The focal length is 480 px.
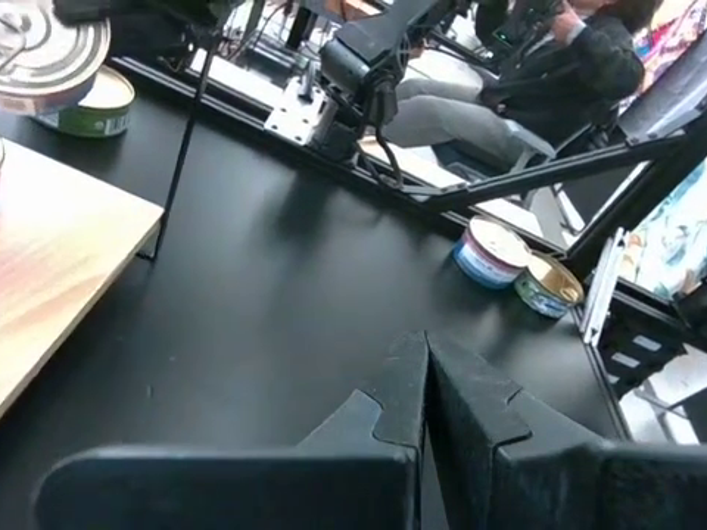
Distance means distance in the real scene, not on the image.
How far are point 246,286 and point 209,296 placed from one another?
33 mm

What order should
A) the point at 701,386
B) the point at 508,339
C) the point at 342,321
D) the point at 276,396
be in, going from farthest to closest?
the point at 701,386 > the point at 508,339 > the point at 342,321 > the point at 276,396

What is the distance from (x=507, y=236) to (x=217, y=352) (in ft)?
1.26

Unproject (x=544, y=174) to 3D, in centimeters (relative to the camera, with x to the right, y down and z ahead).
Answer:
(22.7, -10.8, 55.4)

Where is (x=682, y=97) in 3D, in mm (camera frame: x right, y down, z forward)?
(2055, -1045, 2836)

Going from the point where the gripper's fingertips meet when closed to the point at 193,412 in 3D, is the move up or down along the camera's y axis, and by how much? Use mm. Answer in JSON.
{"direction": "down", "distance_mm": 71}

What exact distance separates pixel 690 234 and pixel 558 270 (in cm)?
235.6

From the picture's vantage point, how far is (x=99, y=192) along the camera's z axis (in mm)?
335

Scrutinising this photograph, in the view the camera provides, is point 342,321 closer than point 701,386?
Yes

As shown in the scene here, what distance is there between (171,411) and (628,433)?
431 mm

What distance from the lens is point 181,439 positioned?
0.28m

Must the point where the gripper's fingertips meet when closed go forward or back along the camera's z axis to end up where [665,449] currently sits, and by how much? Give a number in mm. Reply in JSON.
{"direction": "back", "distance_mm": 74}

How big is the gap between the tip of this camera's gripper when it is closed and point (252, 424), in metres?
0.23

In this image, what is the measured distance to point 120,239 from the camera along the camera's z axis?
0.31 meters

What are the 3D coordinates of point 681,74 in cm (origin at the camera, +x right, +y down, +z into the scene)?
(210.2, -122.5, 291.4)

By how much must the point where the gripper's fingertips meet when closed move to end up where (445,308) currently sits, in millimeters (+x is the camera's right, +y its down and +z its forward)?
(77, 24, 376)

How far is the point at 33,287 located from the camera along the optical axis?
264mm

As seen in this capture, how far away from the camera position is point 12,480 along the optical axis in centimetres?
23.7

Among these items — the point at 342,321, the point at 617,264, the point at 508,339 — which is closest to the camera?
the point at 342,321

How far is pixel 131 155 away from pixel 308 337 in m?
0.24

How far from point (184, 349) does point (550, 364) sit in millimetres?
364

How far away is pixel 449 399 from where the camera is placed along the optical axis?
78mm

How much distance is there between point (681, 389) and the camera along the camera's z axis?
231.3cm

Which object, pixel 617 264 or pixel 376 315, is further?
pixel 617 264

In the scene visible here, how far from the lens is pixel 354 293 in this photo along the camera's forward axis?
1.449 ft

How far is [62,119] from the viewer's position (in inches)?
16.63

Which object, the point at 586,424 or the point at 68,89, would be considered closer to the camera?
the point at 68,89
